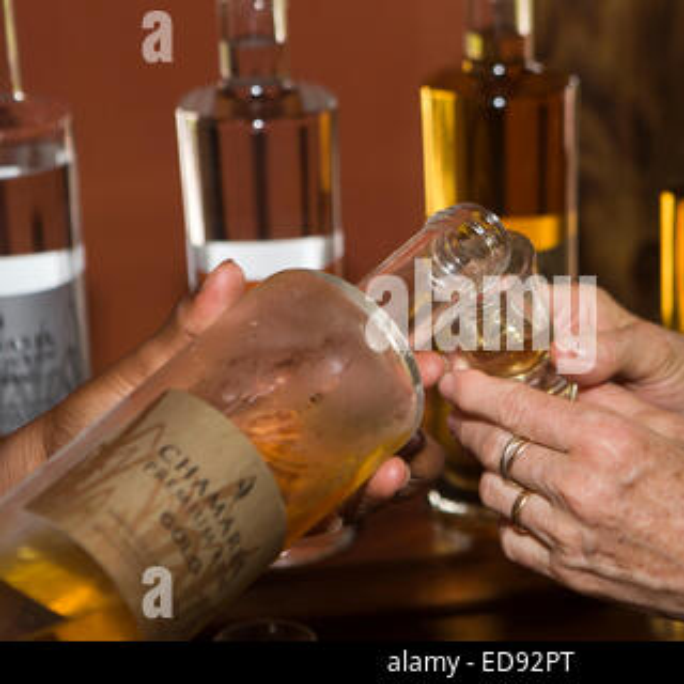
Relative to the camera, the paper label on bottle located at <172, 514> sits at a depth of 847 mm.
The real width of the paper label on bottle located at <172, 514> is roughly 80 mm.
